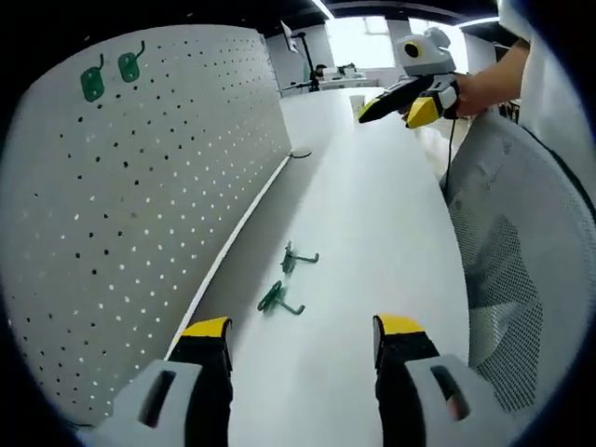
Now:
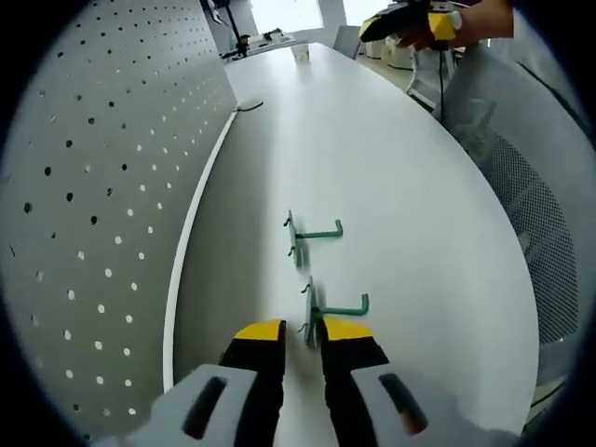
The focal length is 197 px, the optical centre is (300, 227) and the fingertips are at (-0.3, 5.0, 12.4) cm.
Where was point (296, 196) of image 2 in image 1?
[303, 230]
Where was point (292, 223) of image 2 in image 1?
[290, 248]
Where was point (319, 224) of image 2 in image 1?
[307, 253]
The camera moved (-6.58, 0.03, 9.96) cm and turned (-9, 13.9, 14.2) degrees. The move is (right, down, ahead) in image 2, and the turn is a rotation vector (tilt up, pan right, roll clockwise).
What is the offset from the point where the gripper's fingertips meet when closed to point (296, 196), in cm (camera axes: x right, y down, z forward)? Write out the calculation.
Same point in image 1: (303, 230)
Lens distortion: small
Corrected for the turn = (303, 230) rotated by (9, -13.9, -14.2) degrees = (251, 204)
Disparity in x = 251 - 296 = -45 px
Pixels from centre = 251 - 300 = -49 px
Depth = (focal length * move right - pixels from centre * move ahead) / disparity = (197 * (-6.58) - (-49) * 9.96) / (-45) = (-1296.26 - (-488.04)) / (-45) = -808.22 / (-45) = 18.0 cm
Right of the camera = (x - centre x) * depth / focal length = (296 - 300) * 18.0 / 197 = -0.4 cm
Down from the camera = (y - centre y) * depth / focal length = (196 - 227) * 18.0 / 197 = -2.8 cm
Offset = (right, down, depth) - fingertips = (-0.4, -2.8, 18.0) - (-0.3, 5.0, 12.4) = (-0.1, -7.8, 5.6) cm
If I closed now, would that point be between the fingertips? no
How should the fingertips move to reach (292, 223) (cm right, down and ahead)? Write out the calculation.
Same point in image 1: (290, 248)
Lens distortion: small
Corrected for the turn = (290, 248) rotated by (9, -13.9, -14.2) degrees = (243, 225)
Disparity in x = 243 - 292 = -49 px
Pixels from centre = 243 - 300 = -57 px
Depth = (focal length * move right - pixels from centre * move ahead) / disparity = (197 * (-6.58) - (-57) * 9.96) / (-49) = (-1296.26 - (-567.72)) / (-49) = -728.54 / (-49) = 14.9 cm
Right of the camera = (x - centre x) * depth / focal length = (292 - 300) * 14.9 / 197 = -0.6 cm
Down from the camera = (y - centre y) * depth / focal length = (223 - 227) * 14.9 / 197 = -0.3 cm
Offset = (right, down, depth) - fingertips = (-0.6, -0.3, 14.9) - (-0.3, 5.0, 12.4) = (-0.3, -5.3, 2.5) cm
If I closed now, would that point be between the fingertips? no
